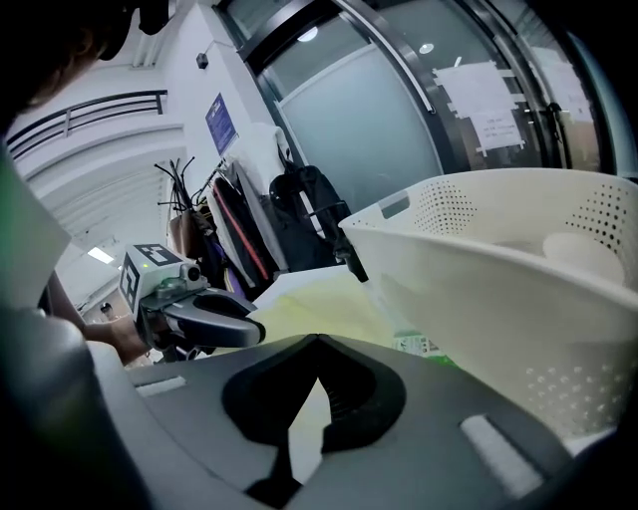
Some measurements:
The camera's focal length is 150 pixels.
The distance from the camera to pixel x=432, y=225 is 11 inches.
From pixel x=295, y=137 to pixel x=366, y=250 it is 50 inches.
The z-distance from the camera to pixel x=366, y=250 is 8 inches.
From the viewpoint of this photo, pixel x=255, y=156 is 27 inches away.
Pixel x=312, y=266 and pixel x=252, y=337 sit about 18 inches from each other.
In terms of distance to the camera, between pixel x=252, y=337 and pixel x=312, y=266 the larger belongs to pixel x=312, y=266.
